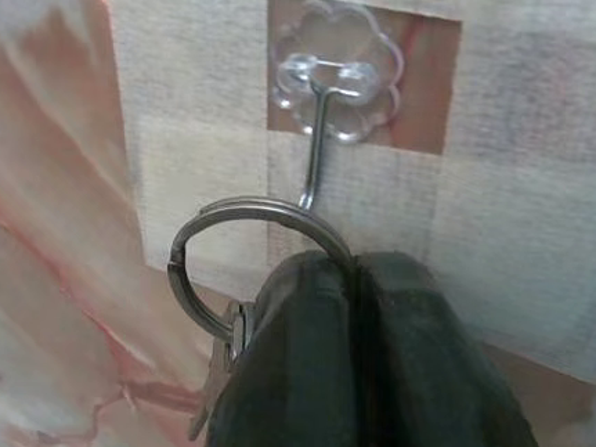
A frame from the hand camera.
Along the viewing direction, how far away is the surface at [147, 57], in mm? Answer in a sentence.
The surface at [147, 57] sits about 115 mm away.
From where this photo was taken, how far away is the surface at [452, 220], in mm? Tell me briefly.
Close to 106 mm.
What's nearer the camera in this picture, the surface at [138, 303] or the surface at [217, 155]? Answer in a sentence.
The surface at [217, 155] is nearer.
